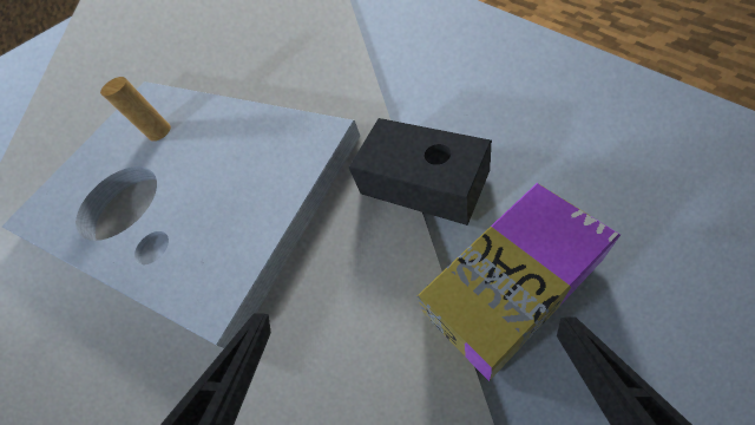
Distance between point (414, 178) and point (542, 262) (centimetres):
7
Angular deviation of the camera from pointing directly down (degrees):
34
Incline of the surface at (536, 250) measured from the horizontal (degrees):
0
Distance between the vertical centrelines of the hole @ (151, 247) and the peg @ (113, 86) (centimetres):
10
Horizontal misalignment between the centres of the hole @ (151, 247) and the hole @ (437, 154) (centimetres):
16
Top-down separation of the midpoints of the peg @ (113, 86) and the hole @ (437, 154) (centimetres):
20
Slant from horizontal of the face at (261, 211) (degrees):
0
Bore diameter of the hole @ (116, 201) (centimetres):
5
